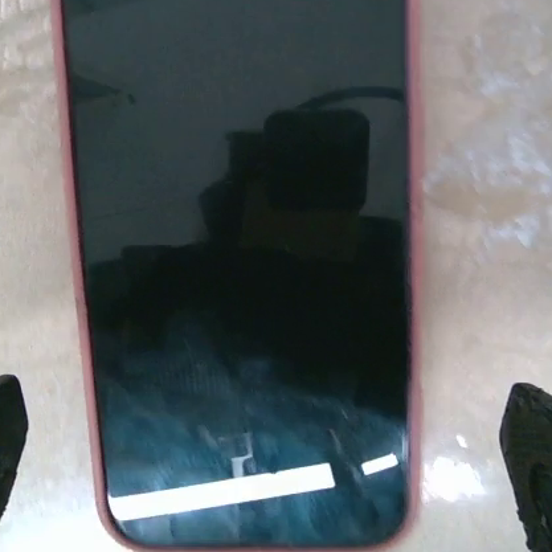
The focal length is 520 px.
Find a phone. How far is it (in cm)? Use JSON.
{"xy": [238, 52], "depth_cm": 10.5}
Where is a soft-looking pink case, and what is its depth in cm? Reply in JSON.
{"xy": [68, 184], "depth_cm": 11.2}
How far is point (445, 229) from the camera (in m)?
0.118
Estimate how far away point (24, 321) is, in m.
0.125
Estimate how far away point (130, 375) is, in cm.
11.6
